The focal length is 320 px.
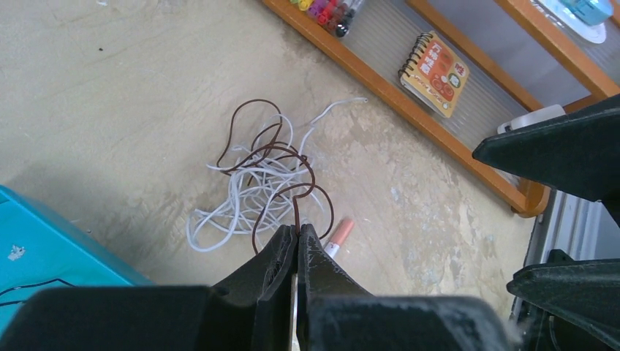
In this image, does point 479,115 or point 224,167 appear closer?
point 224,167

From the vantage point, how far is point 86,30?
0.936 ft

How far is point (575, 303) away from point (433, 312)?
0.103 meters

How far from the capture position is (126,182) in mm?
265

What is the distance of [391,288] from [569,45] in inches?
11.14

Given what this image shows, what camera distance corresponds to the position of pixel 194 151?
0.960 ft

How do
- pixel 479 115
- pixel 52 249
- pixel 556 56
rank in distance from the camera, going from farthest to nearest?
1. pixel 479 115
2. pixel 556 56
3. pixel 52 249

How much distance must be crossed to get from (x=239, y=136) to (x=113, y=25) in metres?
0.157

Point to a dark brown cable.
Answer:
(299, 156)

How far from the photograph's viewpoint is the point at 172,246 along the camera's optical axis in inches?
10.43

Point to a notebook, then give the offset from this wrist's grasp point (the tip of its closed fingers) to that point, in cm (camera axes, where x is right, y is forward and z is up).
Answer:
[437,74], offset (16.5, 25.2, 15.7)

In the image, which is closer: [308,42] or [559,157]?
[559,157]

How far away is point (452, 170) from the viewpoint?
1.335ft

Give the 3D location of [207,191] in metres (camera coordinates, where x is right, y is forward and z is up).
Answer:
(-0.098, 0.287, -0.012)

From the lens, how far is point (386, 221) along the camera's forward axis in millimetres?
350

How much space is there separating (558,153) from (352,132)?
0.748ft

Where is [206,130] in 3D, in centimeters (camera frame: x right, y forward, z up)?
(-10.4, 30.2, 4.6)

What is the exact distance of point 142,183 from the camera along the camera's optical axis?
10.58 inches

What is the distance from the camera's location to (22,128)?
0.811ft
